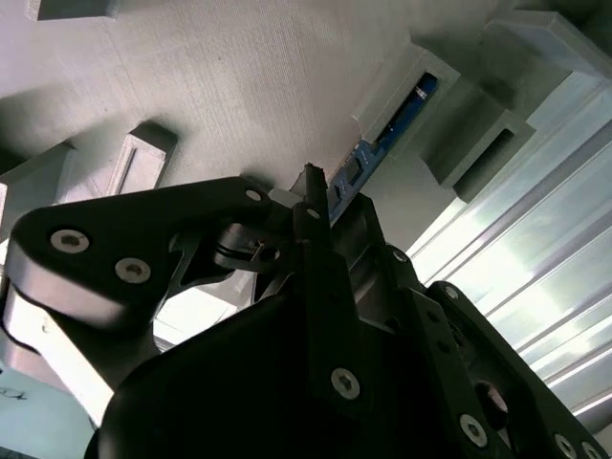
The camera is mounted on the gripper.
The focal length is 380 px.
What's the distance to the point at 340,172 from the camera position? Answer in centimetres. Reply in plain English. -> 16.0 centimeters.
How far off is the point at 258,257 from the point at 543,265? Answer in centimetres. Reply in plain English. -> About 16.5 centimeters.
Estimate the distance from the camera to the point at 343,227. Answer in centimetres. Reply in plain English. -> 14.9 centimeters or so.
what depth is the point at 543,265 at
Answer in centimetres. Reply in plain English. -> I'd say 19.8 centimeters.
